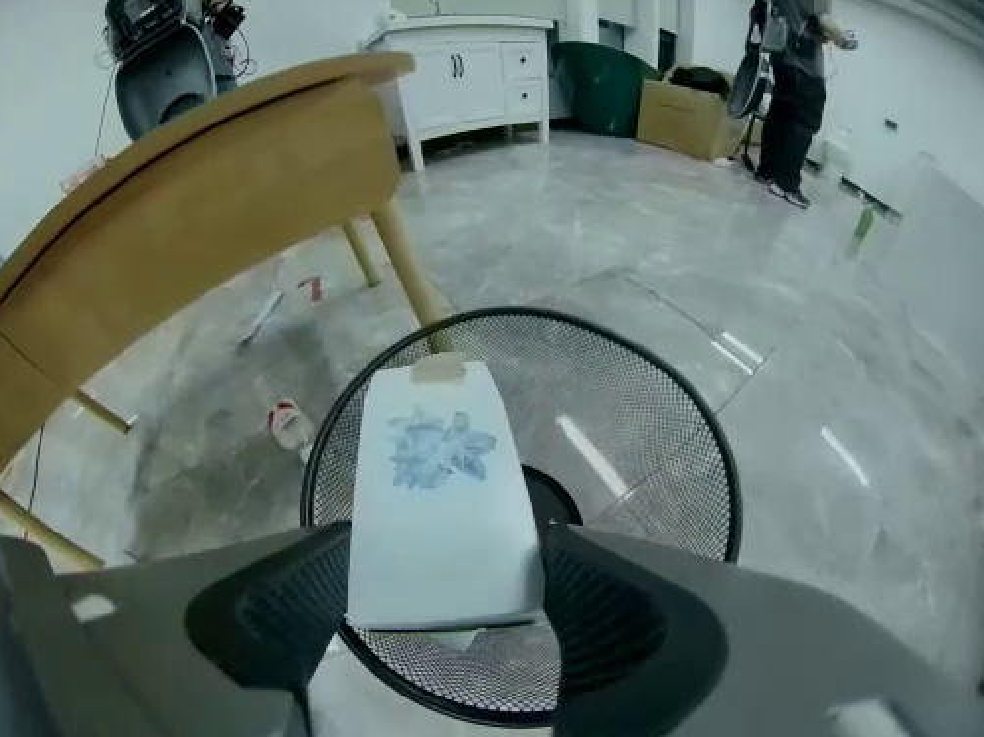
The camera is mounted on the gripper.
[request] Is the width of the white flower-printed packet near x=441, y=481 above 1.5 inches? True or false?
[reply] True
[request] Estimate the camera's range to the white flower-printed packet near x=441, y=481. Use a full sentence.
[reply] The z-distance from the camera to the white flower-printed packet near x=441, y=481 is 4.0 inches.
